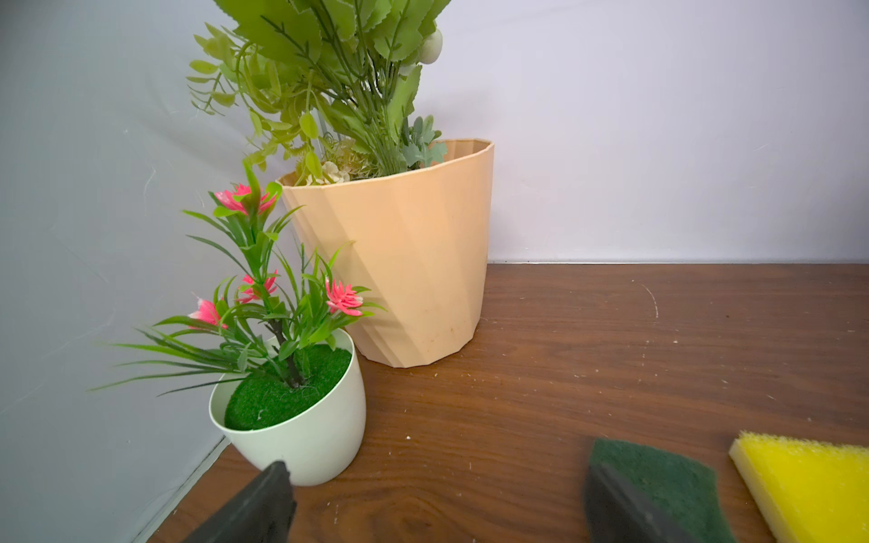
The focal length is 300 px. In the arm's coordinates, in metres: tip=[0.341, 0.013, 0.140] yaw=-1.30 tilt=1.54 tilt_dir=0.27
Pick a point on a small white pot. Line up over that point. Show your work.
Small white pot: pixel (315, 442)
Going straight down, the gripper lands: below the picture
Offset right in the picture ≈ -0.086 m
Offset up in the picture ≈ 0.072 m
Picture right, in the arm's axes = (cos(yaw), sin(yaw)) = (cos(-1.30), sin(-1.30)) = (0.267, -0.964)
Picture up, in the arm's axes = (-sin(yaw), cos(yaw)) = (0.964, 0.267)
Move = offset right × picture right + offset up × picture up = -0.086 × (0.267, -0.964) + 0.072 × (0.964, 0.267) = (0.046, 0.102) m
Target = tip + move = (0.341, 0.013) + (0.046, 0.102) = (0.387, 0.115) m
Length of the move = √(0.046² + 0.102²) = 0.112 m
Already lined up (within 0.02 m)? 0.112 ≥ 0.02, so no
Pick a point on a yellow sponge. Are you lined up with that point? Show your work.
Yellow sponge: pixel (789, 476)
Going straight down, the gripper lands: below the picture
Offset right in the picture ≈ 0.200 m
Offset up in the picture ≈ 0.048 m
Picture right, in the arm's axes = (cos(yaw), sin(yaw)) = (cos(-1.30), sin(-1.30)) = (0.267, -0.964)
Picture up, in the arm's axes = (-sin(yaw), cos(yaw)) = (0.964, 0.267)
Move = offset right × picture right + offset up × picture up = 0.200 × (0.267, -0.964) + 0.048 × (0.964, 0.267) = (0.100, -0.180) m
Target = tip + move = (0.341, 0.013) + (0.100, -0.180) = (0.441, -0.167) m
Length of the move = √(0.100² + (-0.180)²) = 0.206 m
Lined up (within 0.02 m)? 0.206 ≥ 0.02, so no
